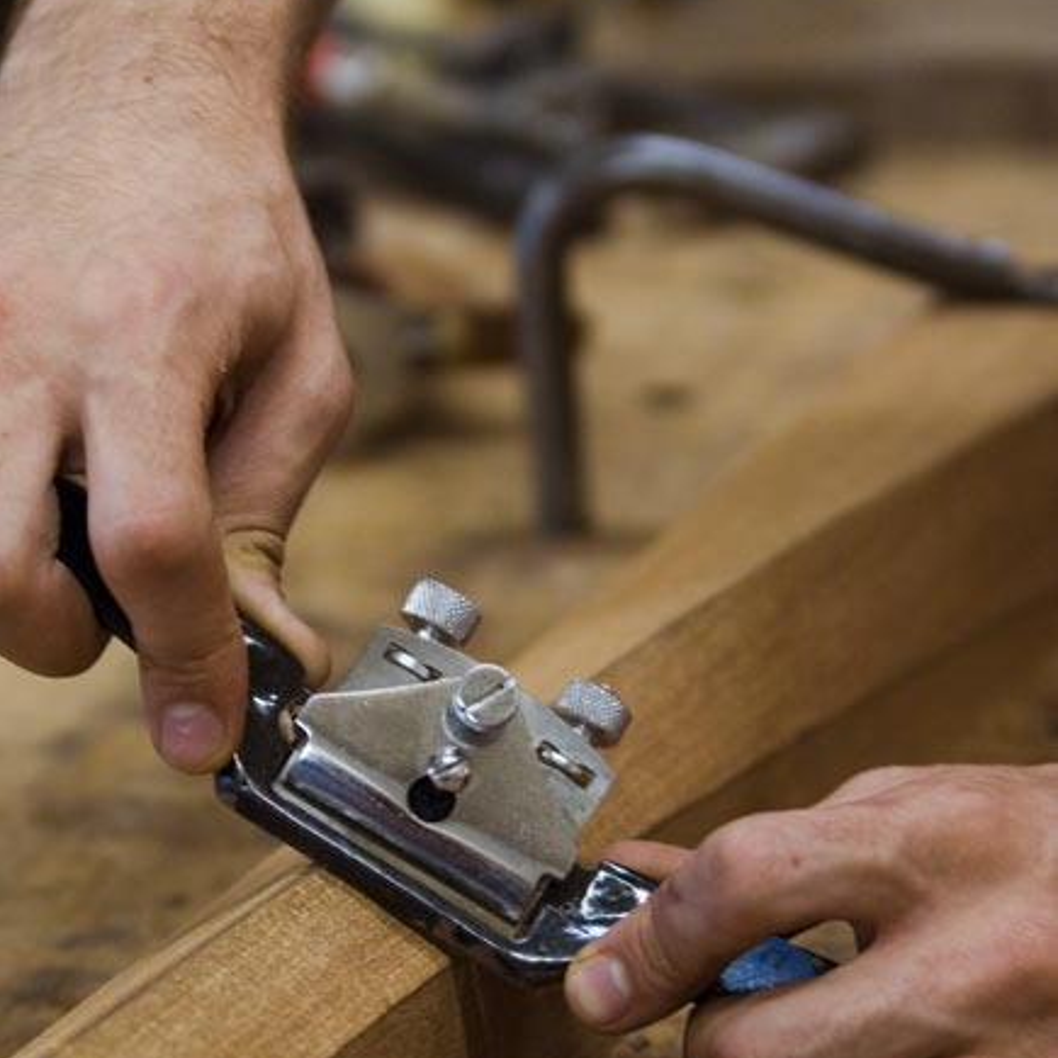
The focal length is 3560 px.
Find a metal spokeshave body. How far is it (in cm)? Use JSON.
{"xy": [451, 796], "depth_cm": 67.3}
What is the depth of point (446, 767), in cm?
66.6
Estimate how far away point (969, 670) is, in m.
0.88
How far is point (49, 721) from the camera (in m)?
0.89
